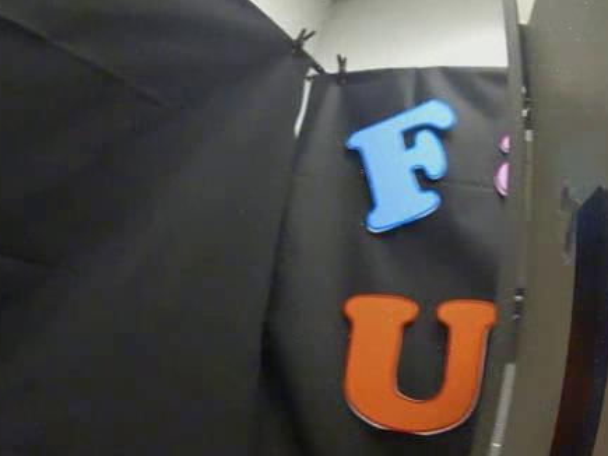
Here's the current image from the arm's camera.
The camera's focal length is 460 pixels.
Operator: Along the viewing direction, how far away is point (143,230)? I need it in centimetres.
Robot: 74.3 cm
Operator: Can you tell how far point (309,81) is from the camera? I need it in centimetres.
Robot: 135.8 cm
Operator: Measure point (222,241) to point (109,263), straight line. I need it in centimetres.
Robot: 28.3 cm
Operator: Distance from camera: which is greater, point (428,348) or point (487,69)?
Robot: Point (487,69)
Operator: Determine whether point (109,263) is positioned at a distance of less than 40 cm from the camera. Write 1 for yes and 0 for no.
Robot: 0
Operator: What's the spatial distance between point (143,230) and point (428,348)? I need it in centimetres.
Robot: 63.6 cm
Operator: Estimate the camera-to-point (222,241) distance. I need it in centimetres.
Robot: 91.6 cm
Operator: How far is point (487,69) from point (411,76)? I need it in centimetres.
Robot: 22.2 cm
